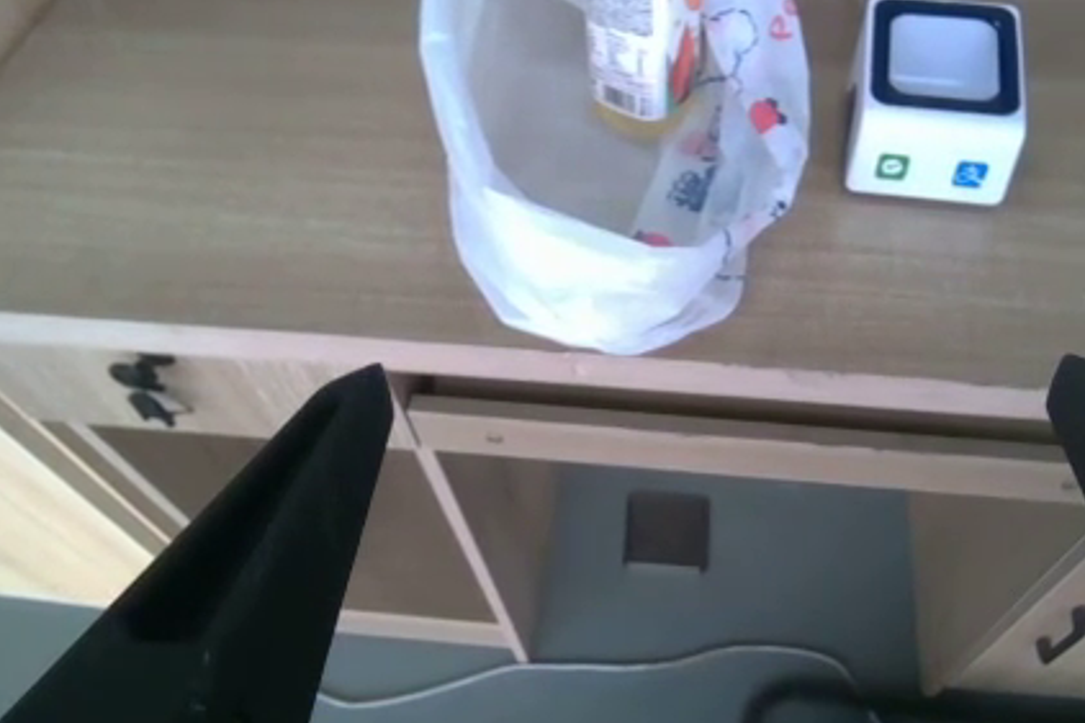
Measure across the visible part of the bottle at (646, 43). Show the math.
Real size ≈ 7.2 cm
Opposite edges: (587, 43), (703, 43)
Size in pixels = 703 − 587 = 116 px
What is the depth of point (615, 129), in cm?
55.2
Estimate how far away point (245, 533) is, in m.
0.09
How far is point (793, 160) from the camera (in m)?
0.47
